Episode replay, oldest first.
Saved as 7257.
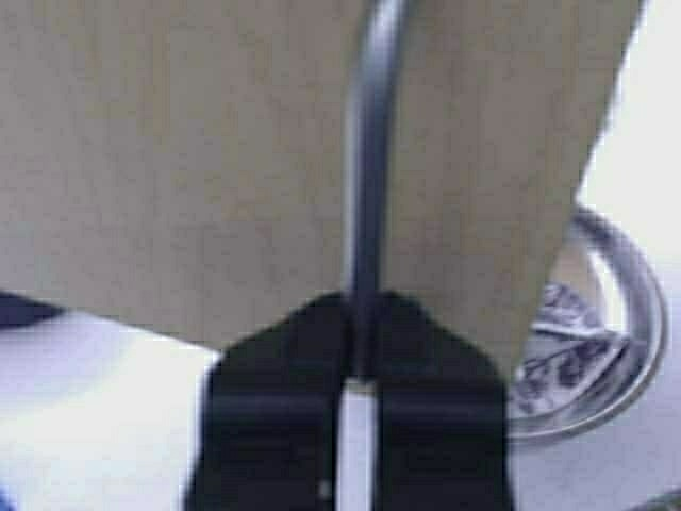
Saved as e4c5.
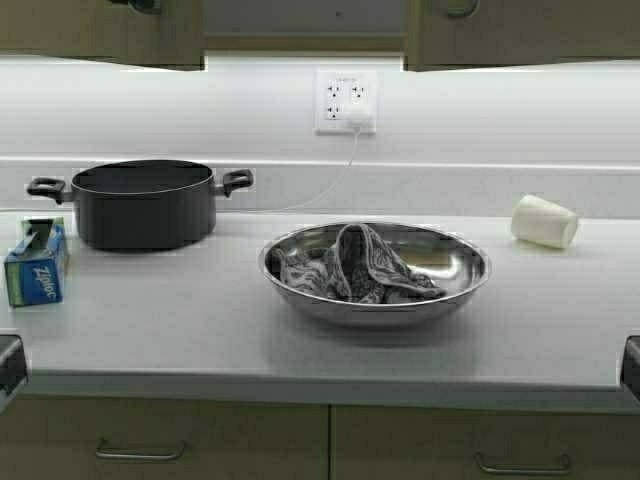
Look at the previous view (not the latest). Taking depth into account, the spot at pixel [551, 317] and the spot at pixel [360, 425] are 183 millimetres apart.
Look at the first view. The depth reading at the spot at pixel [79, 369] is 591 millimetres.
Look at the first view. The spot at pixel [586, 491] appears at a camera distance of 505 millimetres.
